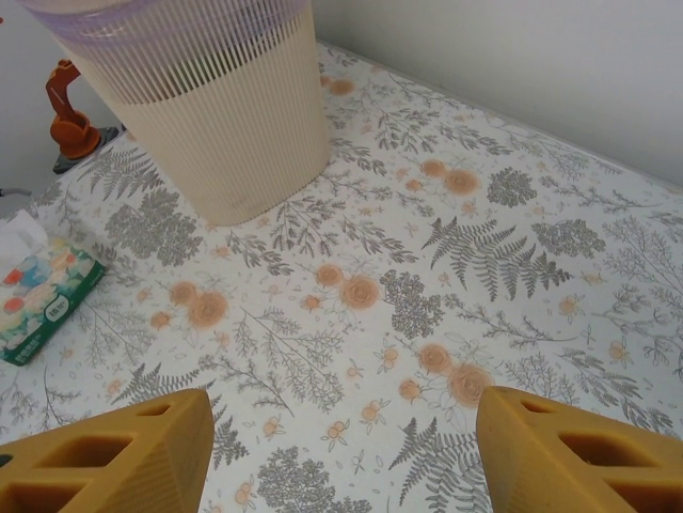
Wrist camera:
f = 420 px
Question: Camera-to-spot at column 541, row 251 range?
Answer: 458 mm.

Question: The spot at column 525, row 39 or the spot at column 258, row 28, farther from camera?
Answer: The spot at column 525, row 39.

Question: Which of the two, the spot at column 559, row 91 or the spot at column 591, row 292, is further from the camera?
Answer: The spot at column 559, row 91.

